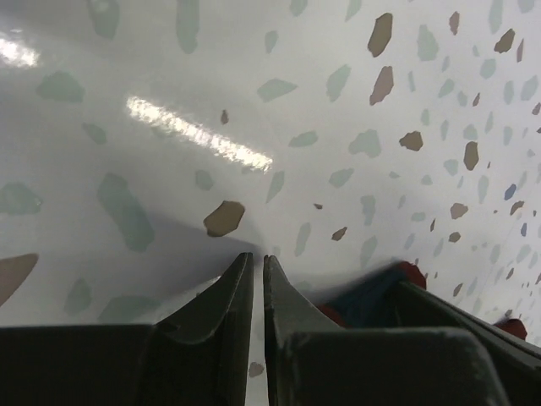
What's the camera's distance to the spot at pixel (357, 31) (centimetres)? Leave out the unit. 15
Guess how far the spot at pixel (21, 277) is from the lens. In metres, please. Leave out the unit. 0.11
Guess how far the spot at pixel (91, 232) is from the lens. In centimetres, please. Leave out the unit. 12
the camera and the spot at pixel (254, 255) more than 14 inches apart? nope
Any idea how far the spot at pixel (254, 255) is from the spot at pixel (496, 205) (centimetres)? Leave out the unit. 21
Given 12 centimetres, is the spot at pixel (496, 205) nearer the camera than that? nope
